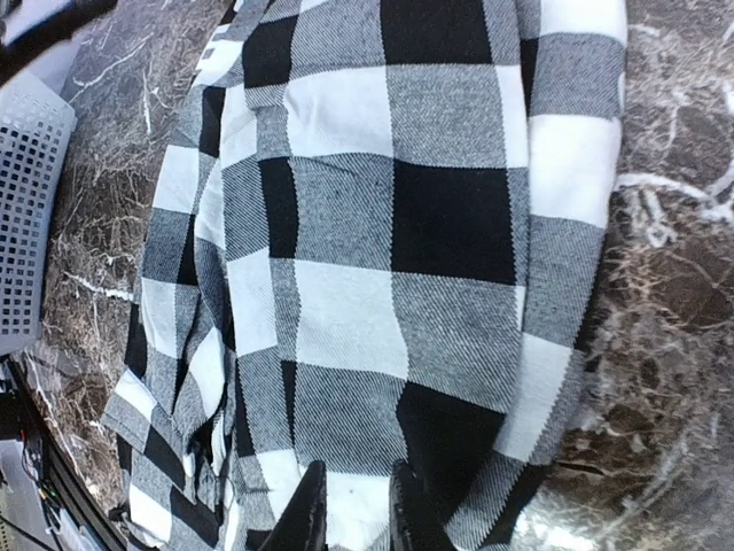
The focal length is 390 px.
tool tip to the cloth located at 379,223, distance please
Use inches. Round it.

3 in

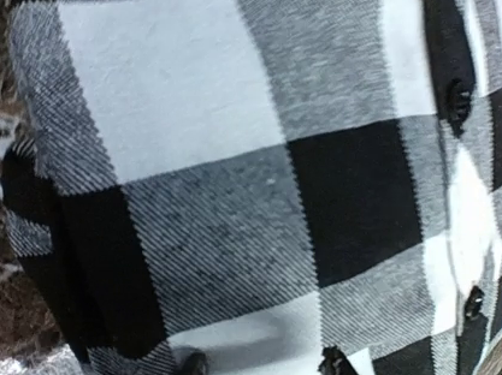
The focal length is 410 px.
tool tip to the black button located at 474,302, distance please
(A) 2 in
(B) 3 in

B

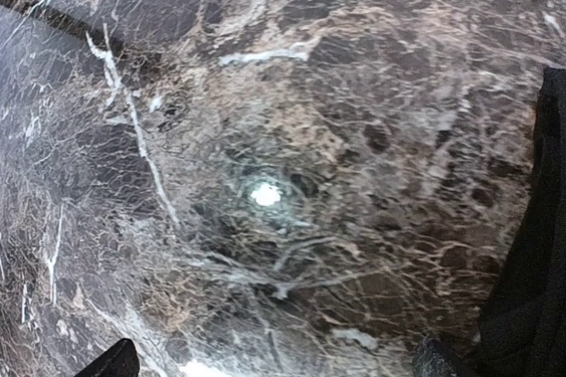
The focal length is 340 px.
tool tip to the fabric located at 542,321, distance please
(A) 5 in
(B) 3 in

B

